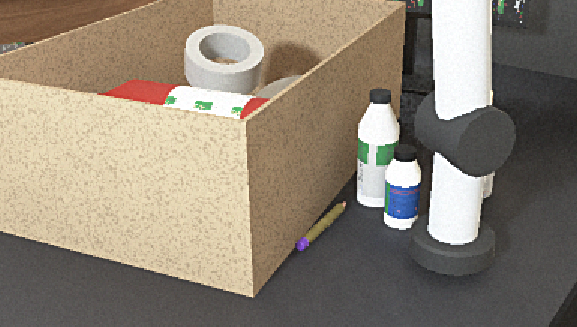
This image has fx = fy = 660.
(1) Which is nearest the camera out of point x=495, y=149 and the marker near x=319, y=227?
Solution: point x=495, y=149
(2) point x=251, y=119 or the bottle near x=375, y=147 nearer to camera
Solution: point x=251, y=119
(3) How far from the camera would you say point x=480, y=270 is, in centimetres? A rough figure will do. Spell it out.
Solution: eighty centimetres
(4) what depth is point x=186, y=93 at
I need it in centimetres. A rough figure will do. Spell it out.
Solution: ninety-one centimetres
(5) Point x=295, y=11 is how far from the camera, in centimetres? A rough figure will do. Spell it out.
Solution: one hundred twenty-six centimetres
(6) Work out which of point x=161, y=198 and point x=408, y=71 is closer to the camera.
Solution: point x=161, y=198
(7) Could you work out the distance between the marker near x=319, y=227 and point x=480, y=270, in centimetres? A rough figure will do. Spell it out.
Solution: twenty-two centimetres
